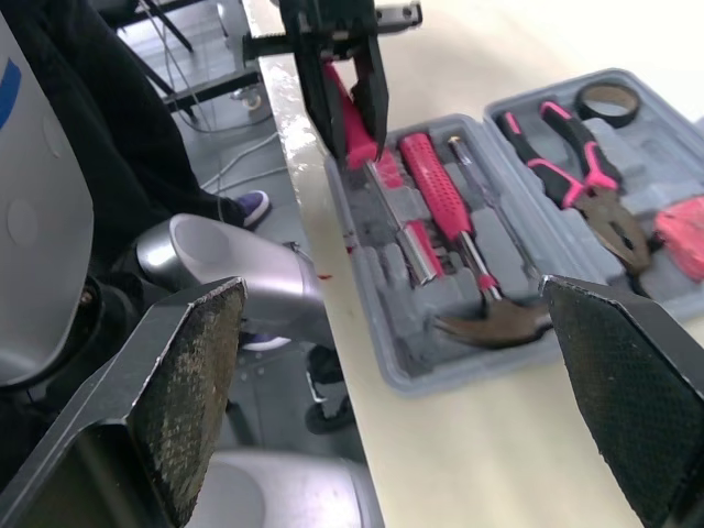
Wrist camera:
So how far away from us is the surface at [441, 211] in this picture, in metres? 0.281 m
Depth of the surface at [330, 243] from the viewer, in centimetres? 30.7 cm
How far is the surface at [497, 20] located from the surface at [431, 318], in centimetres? 34.0 cm
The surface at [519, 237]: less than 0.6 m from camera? yes
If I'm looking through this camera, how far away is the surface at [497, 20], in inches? 16.6 in
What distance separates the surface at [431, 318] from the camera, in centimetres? 25.3 cm
